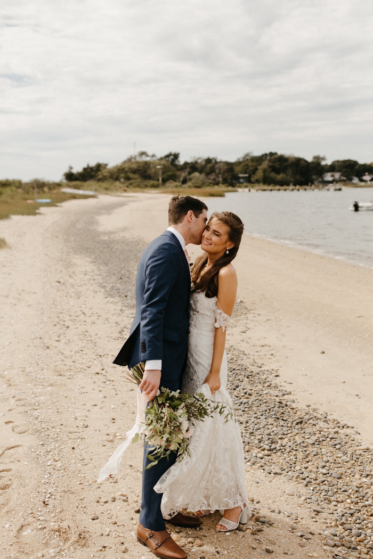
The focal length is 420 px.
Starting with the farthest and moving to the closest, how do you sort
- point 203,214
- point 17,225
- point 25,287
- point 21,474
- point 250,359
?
point 17,225, point 25,287, point 250,359, point 21,474, point 203,214

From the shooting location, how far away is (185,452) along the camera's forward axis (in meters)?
2.89

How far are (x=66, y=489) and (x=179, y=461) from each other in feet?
4.17

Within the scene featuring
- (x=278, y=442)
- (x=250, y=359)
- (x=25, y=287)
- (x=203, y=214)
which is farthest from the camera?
(x=25, y=287)

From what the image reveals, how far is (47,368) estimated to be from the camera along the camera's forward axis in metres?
5.98

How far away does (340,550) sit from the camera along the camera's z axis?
304 centimetres

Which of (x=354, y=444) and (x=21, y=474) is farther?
(x=354, y=444)

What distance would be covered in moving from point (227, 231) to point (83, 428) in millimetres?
2817

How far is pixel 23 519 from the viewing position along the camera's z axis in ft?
10.3

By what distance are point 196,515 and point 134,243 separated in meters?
16.2

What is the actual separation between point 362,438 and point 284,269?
1046 centimetres

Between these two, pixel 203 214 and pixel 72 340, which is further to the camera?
pixel 72 340

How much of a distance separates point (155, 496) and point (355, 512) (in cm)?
172

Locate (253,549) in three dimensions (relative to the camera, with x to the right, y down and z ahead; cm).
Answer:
(48, 194, 302)

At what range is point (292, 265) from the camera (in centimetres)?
1591

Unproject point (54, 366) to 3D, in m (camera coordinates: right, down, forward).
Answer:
(-1.90, 1.25, 6.06)

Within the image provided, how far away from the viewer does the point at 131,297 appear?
9.92m

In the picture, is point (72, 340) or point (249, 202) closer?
point (72, 340)

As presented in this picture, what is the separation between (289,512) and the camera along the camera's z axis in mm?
3412

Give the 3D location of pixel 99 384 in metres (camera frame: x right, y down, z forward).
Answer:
(-1.15, 1.39, 5.60)

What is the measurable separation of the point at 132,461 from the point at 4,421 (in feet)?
4.87

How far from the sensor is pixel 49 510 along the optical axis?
10.7 feet

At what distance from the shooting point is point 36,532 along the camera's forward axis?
3033mm
